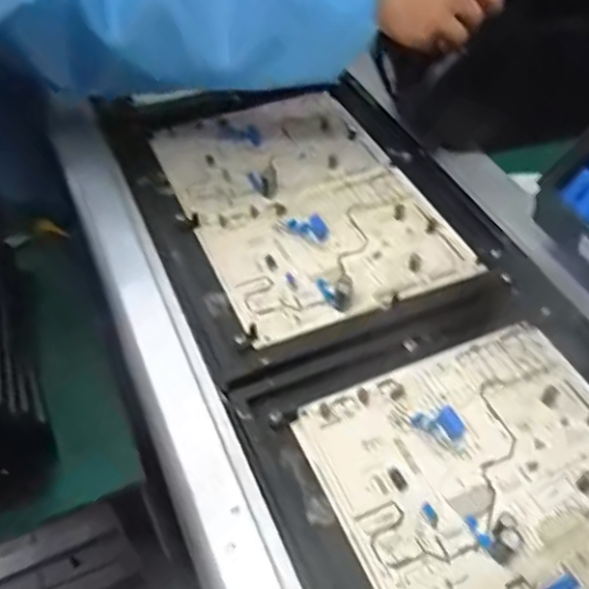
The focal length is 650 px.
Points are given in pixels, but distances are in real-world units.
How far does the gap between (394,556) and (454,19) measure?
0.427 meters

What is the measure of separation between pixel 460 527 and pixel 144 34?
1.431 ft

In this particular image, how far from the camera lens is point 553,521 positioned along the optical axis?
38.1 centimetres

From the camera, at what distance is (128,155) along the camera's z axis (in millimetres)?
612

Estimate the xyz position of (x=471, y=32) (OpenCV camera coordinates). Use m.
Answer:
(0.152, -0.225, 0.560)

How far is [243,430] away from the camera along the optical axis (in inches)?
16.10

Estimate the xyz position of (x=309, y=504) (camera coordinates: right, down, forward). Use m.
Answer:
(0.009, 0.124, 0.382)

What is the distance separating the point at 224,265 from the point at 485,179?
0.265 meters

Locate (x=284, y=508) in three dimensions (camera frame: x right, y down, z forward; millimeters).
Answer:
(-6, 125, 378)

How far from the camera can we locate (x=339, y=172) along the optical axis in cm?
60.6

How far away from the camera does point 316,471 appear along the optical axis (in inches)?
15.73

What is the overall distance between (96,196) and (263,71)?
0.588ft

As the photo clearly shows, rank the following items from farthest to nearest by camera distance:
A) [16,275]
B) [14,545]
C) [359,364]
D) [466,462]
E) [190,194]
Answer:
[14,545] → [16,275] → [190,194] → [359,364] → [466,462]

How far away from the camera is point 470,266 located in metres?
0.525

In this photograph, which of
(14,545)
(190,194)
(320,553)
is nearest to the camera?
(320,553)

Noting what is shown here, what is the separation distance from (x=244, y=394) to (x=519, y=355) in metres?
0.198

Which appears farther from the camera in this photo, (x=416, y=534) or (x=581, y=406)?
(x=581, y=406)

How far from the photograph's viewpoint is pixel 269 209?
0.572 m

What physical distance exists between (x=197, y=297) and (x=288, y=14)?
0.245m

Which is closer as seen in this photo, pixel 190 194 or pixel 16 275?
pixel 190 194

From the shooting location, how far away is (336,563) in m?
0.361

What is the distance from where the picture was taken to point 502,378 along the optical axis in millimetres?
451
